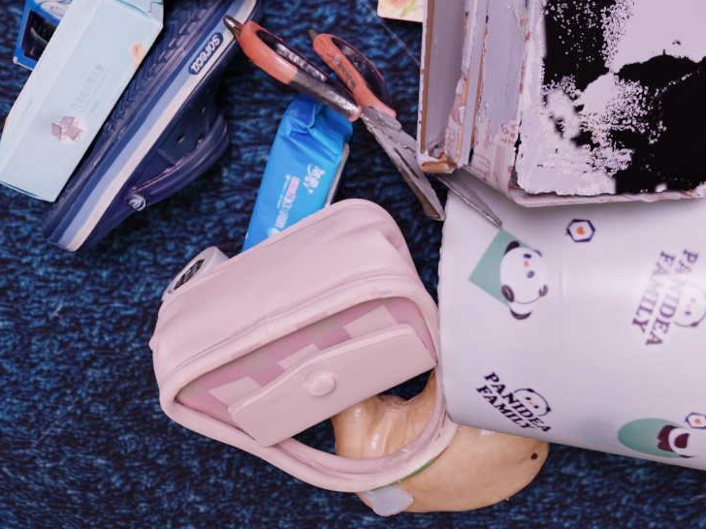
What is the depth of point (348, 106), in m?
0.558
